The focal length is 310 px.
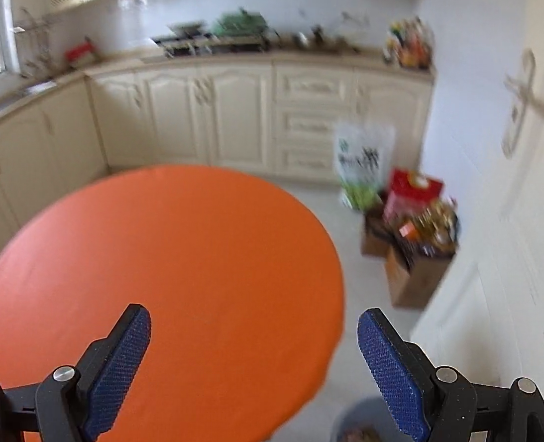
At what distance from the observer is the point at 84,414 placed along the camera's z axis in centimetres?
6.2

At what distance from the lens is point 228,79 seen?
1680mm

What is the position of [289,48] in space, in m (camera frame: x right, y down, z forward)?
(0.120, -1.054, 1.770)

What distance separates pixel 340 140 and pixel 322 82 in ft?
1.06

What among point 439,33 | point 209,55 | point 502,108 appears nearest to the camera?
point 502,108

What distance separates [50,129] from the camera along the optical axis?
5.339ft

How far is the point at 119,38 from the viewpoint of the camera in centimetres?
214.8

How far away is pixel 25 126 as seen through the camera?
4.700 ft

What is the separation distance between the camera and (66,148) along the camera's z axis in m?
1.80

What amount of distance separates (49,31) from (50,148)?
4.002ft

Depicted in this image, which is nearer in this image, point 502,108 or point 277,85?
point 502,108

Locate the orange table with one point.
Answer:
(163,294)

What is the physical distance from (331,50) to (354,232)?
104.7cm

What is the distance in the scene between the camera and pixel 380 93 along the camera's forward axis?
1541 millimetres

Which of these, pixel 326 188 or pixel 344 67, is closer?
pixel 344 67

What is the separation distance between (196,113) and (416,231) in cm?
139.5

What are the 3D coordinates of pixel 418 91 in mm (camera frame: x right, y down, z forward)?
(776, -682, 1479)

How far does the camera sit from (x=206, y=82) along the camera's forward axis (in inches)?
67.51
